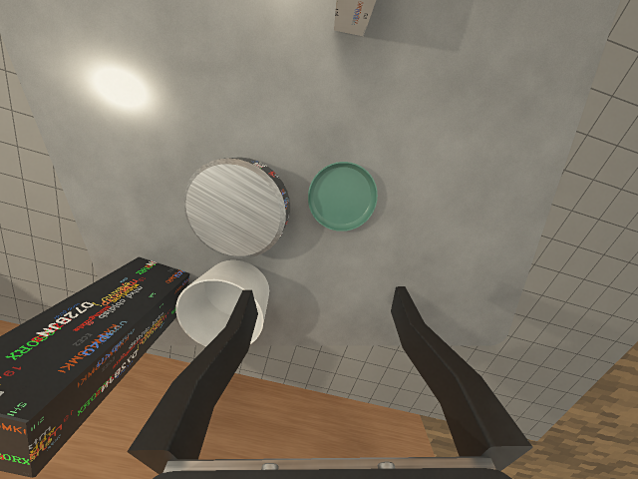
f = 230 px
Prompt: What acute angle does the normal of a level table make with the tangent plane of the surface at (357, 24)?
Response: approximately 0°

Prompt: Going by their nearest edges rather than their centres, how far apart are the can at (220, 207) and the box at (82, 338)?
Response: approximately 6 cm

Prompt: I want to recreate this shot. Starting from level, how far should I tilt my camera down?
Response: approximately 69°

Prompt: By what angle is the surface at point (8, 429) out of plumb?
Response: approximately 90°

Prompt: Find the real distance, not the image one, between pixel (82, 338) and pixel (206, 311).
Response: approximately 10 cm

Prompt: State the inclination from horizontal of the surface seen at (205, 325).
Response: approximately 84°

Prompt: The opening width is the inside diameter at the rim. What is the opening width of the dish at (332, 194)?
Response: approximately 6 cm

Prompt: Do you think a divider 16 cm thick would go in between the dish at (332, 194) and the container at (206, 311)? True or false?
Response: false

